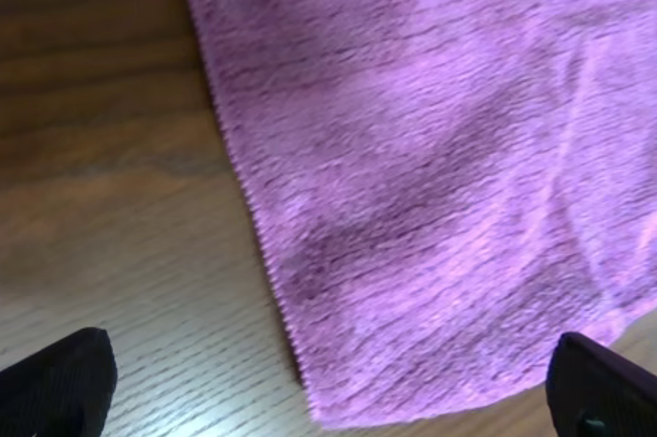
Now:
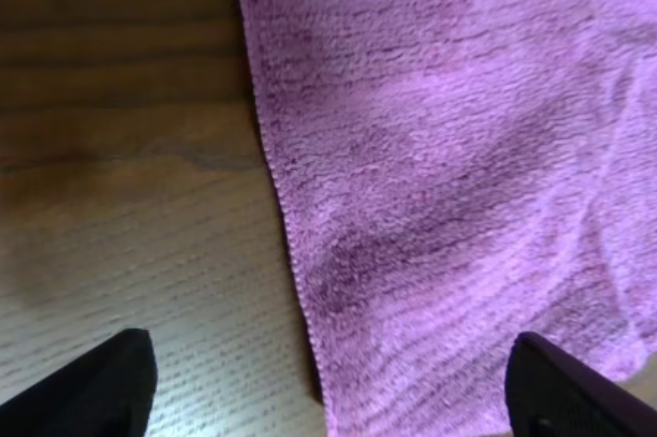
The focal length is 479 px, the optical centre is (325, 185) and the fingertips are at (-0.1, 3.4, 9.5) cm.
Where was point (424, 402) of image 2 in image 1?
[403, 380]
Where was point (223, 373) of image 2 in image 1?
[210, 365]
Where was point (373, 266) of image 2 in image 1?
[343, 254]
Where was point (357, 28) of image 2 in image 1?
[308, 34]
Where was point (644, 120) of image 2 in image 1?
[602, 98]
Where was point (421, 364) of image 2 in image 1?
[397, 344]
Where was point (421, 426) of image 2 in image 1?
[402, 402]
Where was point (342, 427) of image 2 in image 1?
[324, 406]
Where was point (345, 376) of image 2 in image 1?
[322, 358]
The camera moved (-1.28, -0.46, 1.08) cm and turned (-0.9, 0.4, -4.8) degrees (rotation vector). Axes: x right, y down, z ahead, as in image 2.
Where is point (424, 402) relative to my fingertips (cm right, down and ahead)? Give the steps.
Match in image 1: (403, 380)
Lens distortion: small
With the camera's turn undone = (403, 380) rotated by (0.9, -0.4, 4.8) degrees = (383, 377)
Parallax in x = 383 - 424 = -41 px
Pixels from centre = 383 - 325 = 58 px
Depth = (focal length · move right - pixels from centre · move ahead) / parallax = (479 · (-1.28) - 58 · 1.08) / (-41) = (-613.12 - 62.64) / (-41) = -675.76 / (-41) = 16.5 cm
Right of the camera = (x - centre x) · depth / focal length = (424 - 325) · 16.5 / 479 = 3.4 cm
Down from the camera = (y - centre y) · depth / focal length = (402 - 185) · 16.5 / 479 = 7.5 cm
Offset = (right, down, depth) - fingertips = (3.4, 7.5, 16.5) - (-0.1, 3.4, 9.5) = (3.5, 4.1, 7.0) cm
Would closing now pinch that exact spot? no
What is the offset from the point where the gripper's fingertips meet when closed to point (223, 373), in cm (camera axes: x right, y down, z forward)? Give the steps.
Match in image 1: (210, 365)
Lens distortion: small
With the camera's turn undone = (210, 365) rotated by (0.9, -0.4, 4.8) degrees = (193, 346)
Parallax in x = 193 - 223 = -30 px
Pixels from centre = 193 - 325 = -132 px
Depth = (focal length · move right - pixels from centre · move ahead) / parallax = (479 · (-1.28) - (-132) · 1.08) / (-30) = (-613.12 - (-142.56)) / (-30) = -470.56 / (-30) = 15.7 cm
Right of the camera = (x - centre x) · depth / focal length = (223 - 325) · 15.7 / 479 = -3.3 cm
Down from the camera = (y - centre y) · depth / focal length = (373 - 185) · 15.7 / 479 = 6.2 cm
Offset = (right, down, depth) - fingertips = (-3.3, 6.2, 15.7) - (-0.1, 3.4, 9.5) = (-3.2, 2.8, 6.2) cm
Would closing now pinch that exact spot? no
